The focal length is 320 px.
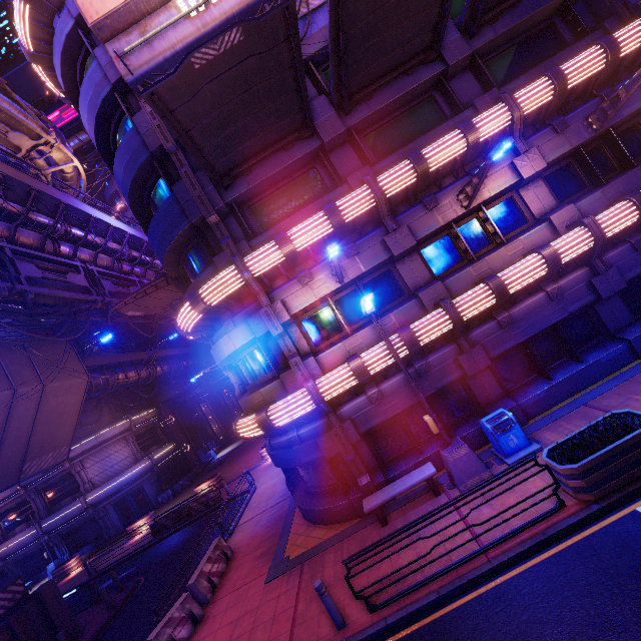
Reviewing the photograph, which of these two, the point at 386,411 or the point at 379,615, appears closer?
the point at 379,615

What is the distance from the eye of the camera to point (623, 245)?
10.6m

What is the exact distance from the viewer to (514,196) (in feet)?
37.3

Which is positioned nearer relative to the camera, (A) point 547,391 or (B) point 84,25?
(A) point 547,391

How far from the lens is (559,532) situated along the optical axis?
648 centimetres

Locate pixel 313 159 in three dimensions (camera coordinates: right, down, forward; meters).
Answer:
(-0.24, -5.92, 11.80)

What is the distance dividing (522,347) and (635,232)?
5.16m

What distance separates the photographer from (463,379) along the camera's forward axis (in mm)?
11258

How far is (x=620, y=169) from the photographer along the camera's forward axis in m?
11.2

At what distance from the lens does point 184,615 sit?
394 inches

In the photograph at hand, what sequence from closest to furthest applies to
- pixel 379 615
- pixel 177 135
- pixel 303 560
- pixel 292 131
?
pixel 379 615, pixel 177 135, pixel 303 560, pixel 292 131

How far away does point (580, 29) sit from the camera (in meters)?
11.4

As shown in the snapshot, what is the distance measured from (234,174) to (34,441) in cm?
1676

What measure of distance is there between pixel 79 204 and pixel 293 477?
18.1 m

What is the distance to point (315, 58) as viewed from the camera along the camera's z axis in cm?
1168

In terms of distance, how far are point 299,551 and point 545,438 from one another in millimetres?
8586

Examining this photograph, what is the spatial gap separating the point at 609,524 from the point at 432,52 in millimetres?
14113

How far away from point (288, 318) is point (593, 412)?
31.2 ft

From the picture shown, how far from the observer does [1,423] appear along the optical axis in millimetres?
14258

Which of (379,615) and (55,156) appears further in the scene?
(55,156)

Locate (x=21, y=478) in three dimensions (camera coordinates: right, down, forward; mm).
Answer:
(-14918, 7871, 15992)

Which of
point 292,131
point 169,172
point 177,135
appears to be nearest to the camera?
point 177,135

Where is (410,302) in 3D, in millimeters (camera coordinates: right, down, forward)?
(3059, -598, 10938)
